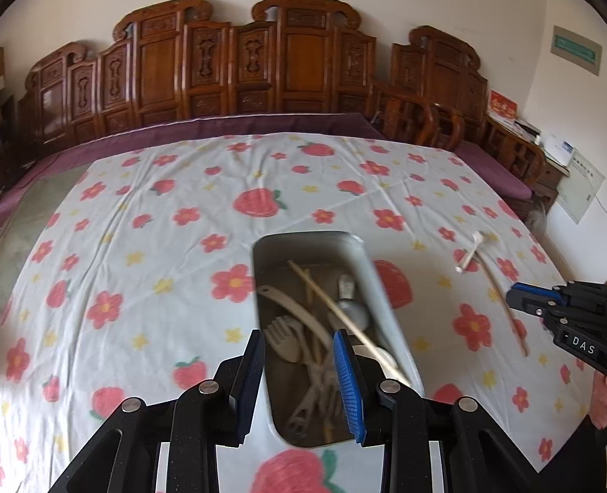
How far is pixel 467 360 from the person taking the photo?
242 mm

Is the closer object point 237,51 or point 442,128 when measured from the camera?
point 442,128

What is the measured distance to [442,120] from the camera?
32.52 inches

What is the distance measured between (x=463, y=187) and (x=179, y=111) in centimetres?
119.8

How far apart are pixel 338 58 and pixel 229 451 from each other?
55.41 inches

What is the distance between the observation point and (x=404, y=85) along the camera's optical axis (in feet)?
3.721

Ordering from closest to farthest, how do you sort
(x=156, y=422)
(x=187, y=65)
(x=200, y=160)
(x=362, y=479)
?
(x=156, y=422) → (x=362, y=479) → (x=200, y=160) → (x=187, y=65)

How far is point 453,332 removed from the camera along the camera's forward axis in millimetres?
269

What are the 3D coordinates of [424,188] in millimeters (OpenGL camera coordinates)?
(255, 128, -508)

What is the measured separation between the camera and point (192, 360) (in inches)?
8.74

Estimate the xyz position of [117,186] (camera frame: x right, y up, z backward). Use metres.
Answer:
(-0.376, 0.132, -0.430)

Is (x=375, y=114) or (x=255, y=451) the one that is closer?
(x=255, y=451)

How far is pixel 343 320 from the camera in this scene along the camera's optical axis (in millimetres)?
242

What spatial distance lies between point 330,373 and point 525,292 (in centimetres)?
19.4

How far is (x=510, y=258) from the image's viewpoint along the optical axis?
0.384 meters

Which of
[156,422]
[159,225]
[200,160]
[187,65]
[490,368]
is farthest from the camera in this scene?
[187,65]

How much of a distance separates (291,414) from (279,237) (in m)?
0.177

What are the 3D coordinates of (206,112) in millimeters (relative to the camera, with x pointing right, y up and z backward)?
(-451, 646, -1077)

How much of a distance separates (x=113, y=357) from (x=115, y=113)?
131.2 centimetres

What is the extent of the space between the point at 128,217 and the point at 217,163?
21.1 cm

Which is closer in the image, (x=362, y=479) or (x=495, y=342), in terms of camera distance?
(x=362, y=479)

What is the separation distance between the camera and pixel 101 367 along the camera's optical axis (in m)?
0.195

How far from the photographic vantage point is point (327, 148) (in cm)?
58.3
